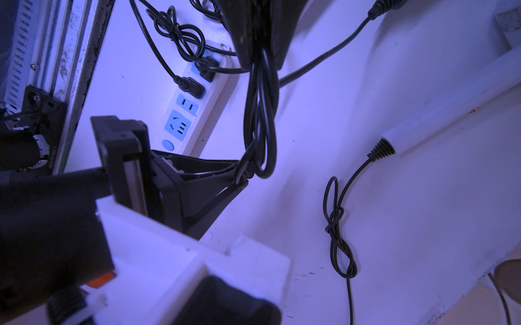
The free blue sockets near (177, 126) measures 1.3 inches across.
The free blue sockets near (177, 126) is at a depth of 10.7 inches.
